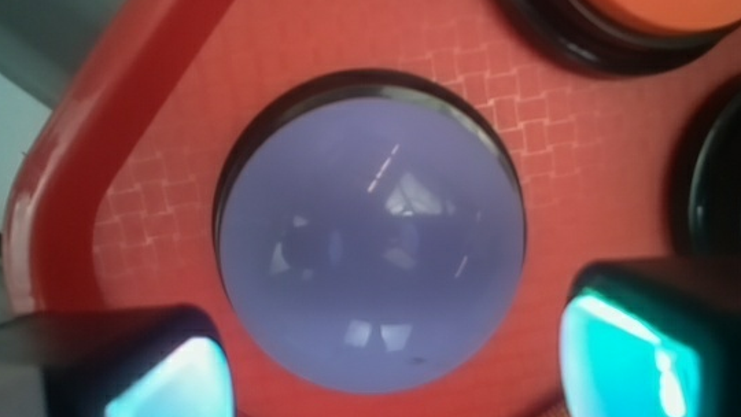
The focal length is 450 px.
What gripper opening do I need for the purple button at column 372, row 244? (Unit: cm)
7.0 centimeters

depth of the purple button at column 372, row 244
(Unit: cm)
10.0 centimeters

